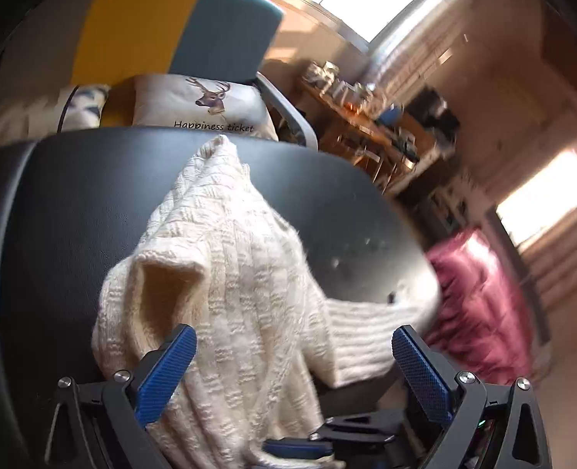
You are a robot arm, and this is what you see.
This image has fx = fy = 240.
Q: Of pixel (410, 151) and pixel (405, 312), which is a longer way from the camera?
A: pixel (410, 151)
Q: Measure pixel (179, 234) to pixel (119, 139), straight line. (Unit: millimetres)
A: 283
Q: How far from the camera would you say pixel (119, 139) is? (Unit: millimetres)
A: 304
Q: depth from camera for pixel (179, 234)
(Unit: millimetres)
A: 185
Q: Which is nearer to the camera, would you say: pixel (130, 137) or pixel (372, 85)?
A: pixel (130, 137)
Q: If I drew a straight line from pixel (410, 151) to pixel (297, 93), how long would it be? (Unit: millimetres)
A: 971
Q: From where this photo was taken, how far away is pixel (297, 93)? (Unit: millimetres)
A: 1284
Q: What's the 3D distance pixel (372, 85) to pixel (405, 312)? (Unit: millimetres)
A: 1410
